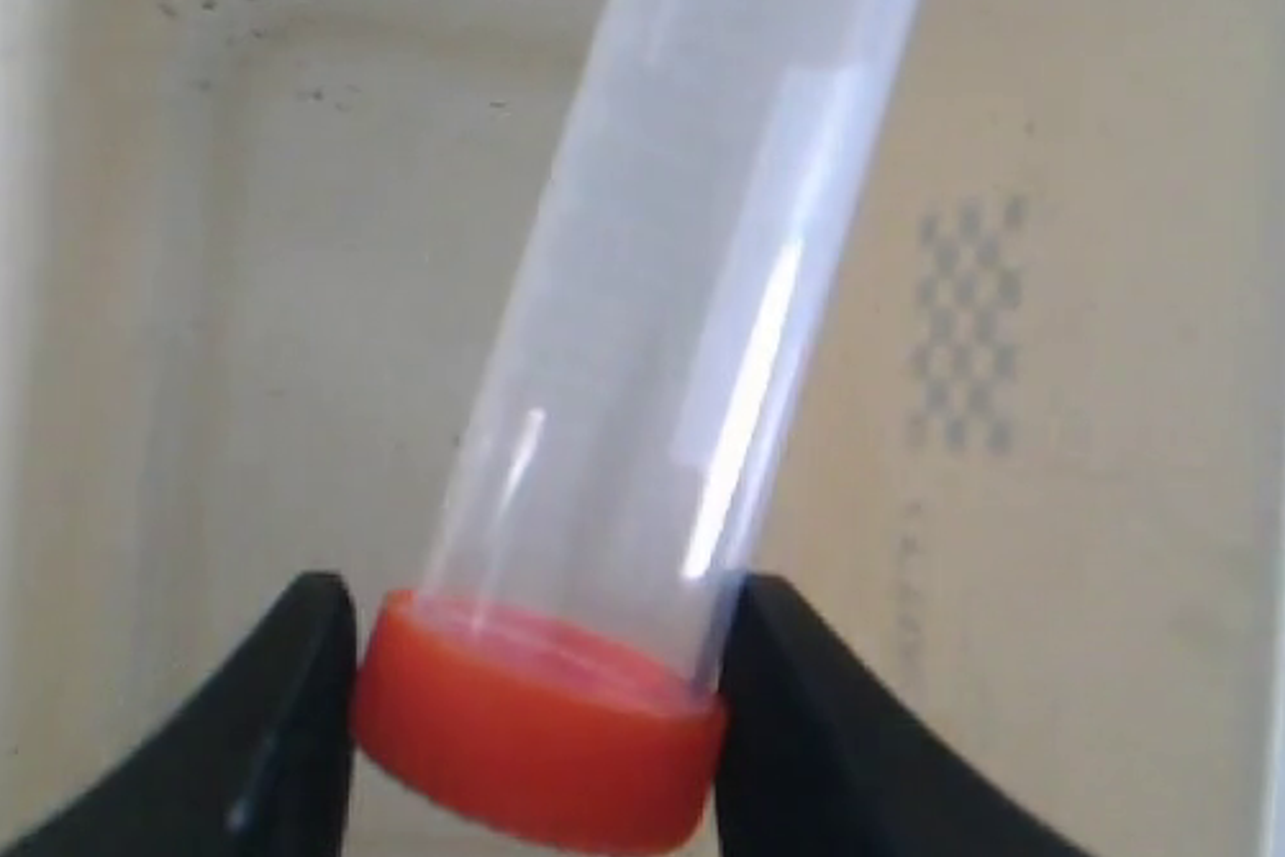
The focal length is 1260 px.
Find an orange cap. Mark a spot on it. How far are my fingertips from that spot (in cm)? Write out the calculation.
Where the fingertips would meet: at (540, 668), depth ≈ 12.0 cm
Orange cap: at (539, 727), depth ≈ 9.5 cm
Forward = object depth - fingertip depth = 9.5 - 12.0 = -2.5 cm
Right of the fingertips ≈ 0.0 cm
Down from the fingertips ≈ -0.2 cm
Total distance = √(forward² + right² + down²) = √((-2.5)² + 0.0² + (-0.2)²) = 2.5 cm
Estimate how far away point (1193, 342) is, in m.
0.173
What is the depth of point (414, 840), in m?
0.270
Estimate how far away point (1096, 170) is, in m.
0.194
